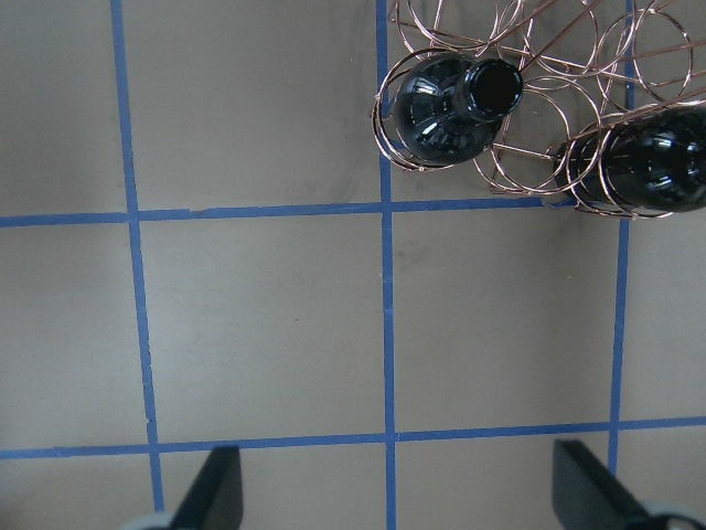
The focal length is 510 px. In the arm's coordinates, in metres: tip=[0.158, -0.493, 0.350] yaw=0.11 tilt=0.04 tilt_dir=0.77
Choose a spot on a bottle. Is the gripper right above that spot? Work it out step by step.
Bottle: at (653, 157)
Spot straight below the gripper: (356, 293)
Offset right in the picture ≈ 0.203 m
Offset up in the picture ≈ 0.110 m
Picture right, in the arm's axes = (cos(yaw), sin(yaw)) = (cos(0.11), sin(0.11)) = (0.994, 0.110)
Picture up, in the arm's axes = (-sin(yaw), cos(yaw)) = (-0.110, 0.994)
Move = offset right · picture right + offset up · picture up = 0.203 · (0.994, 0.110) + 0.110 · (-0.110, 0.994) = (0.190, 0.132) m
Target = tip + move = (0.158, -0.493) + (0.190, 0.132) = (0.348, -0.361) m
Length of the move = √(0.190² + 0.132²) = 0.231 m
Lined up (within 0.02 m)? 0.231 ≥ 0.02, so no
